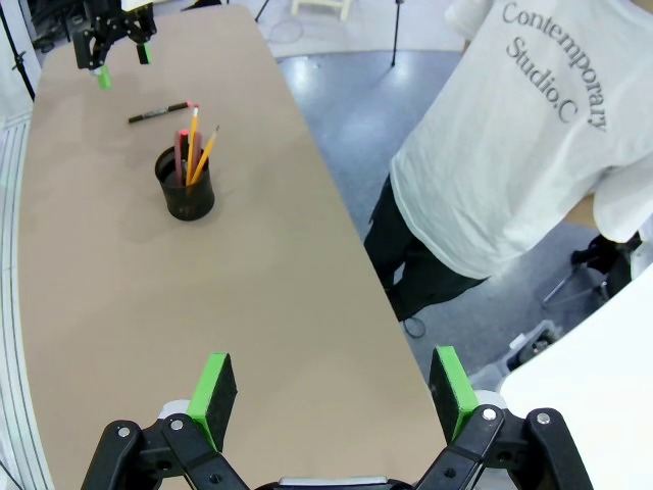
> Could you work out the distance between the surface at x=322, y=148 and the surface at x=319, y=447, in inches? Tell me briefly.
The distance from the surface at x=322, y=148 to the surface at x=319, y=447 is 64.3 in.
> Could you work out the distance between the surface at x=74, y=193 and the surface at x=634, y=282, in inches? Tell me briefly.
The distance from the surface at x=74, y=193 to the surface at x=634, y=282 is 49.5 in.
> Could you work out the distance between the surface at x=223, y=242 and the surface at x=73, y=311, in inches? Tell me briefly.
The distance from the surface at x=223, y=242 to the surface at x=73, y=311 is 10.7 in.
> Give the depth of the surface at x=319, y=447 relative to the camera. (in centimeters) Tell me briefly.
The estimated depth of the surface at x=319, y=447 from the camera is 46.7 cm.
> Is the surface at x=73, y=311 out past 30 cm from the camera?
Yes
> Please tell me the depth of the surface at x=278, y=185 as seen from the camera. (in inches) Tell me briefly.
In this image, the depth of the surface at x=278, y=185 is roughly 25.0 in.
